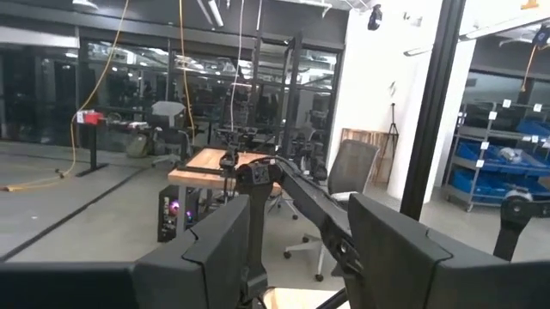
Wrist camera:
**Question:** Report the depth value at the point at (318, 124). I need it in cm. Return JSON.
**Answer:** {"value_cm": 476.0}

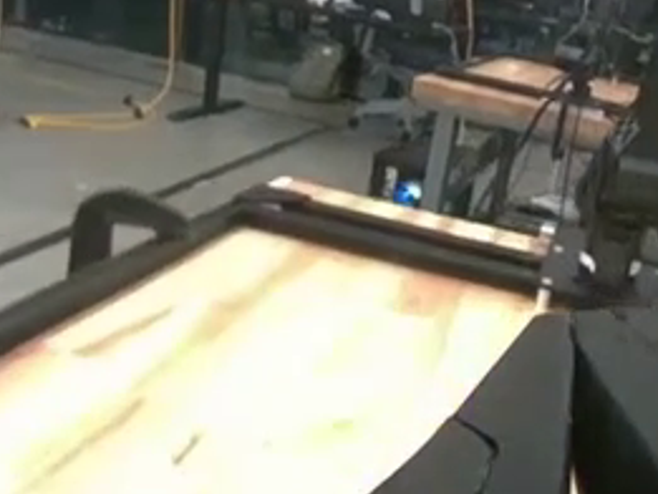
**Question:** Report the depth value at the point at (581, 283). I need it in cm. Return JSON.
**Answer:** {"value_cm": 74.6}

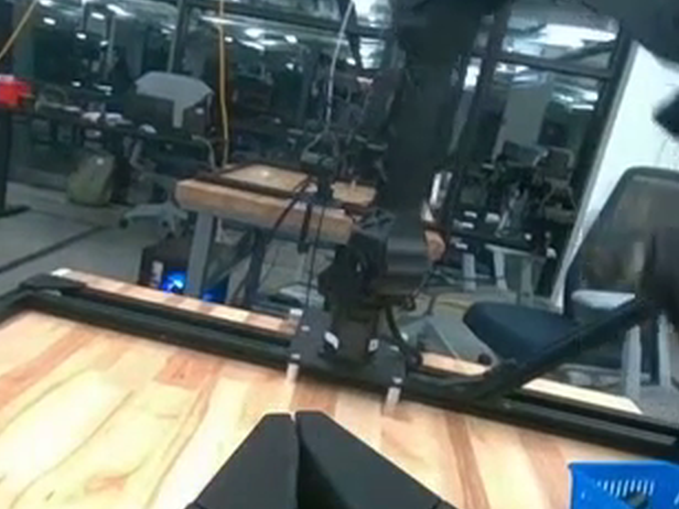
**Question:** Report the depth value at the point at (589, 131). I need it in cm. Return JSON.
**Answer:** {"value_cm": 475.9}

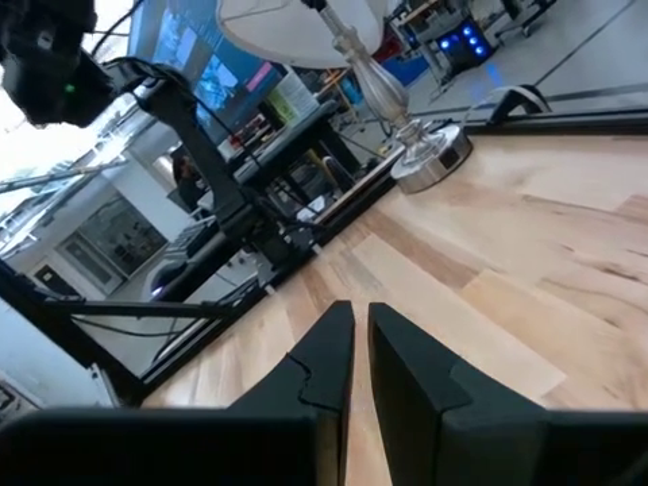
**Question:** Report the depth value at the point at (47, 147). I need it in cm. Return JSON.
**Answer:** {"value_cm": 461.0}

